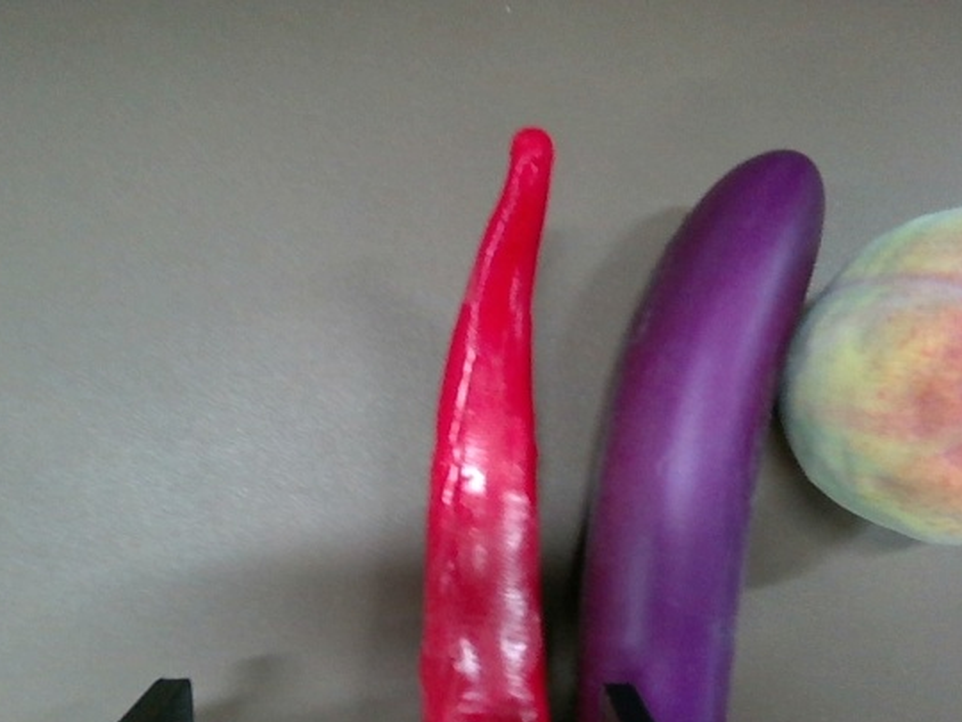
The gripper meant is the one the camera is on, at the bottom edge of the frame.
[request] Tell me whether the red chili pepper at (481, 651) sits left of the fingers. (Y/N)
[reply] N
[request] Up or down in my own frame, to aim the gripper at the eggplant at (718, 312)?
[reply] up
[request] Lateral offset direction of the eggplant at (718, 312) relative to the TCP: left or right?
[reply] right
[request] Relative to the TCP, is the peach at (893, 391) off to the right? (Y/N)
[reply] Y
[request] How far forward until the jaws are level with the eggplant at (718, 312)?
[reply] 0.7 centimetres
